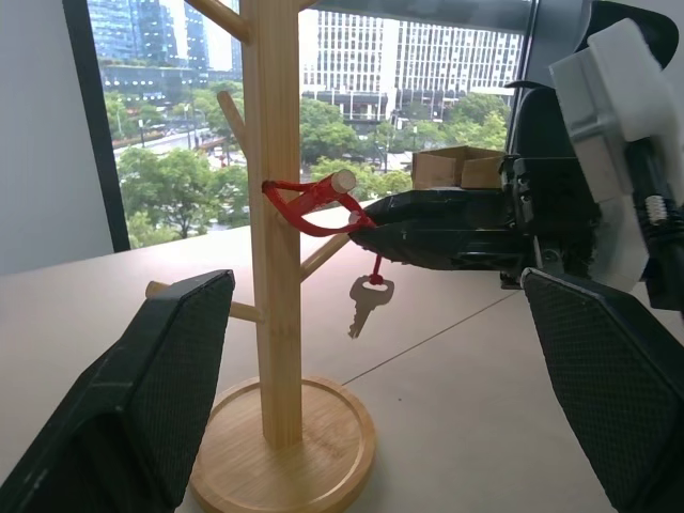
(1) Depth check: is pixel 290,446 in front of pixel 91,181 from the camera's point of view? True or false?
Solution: true
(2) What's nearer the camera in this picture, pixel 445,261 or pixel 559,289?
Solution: pixel 559,289
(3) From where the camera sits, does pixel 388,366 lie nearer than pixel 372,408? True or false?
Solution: false
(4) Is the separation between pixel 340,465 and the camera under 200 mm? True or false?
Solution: false
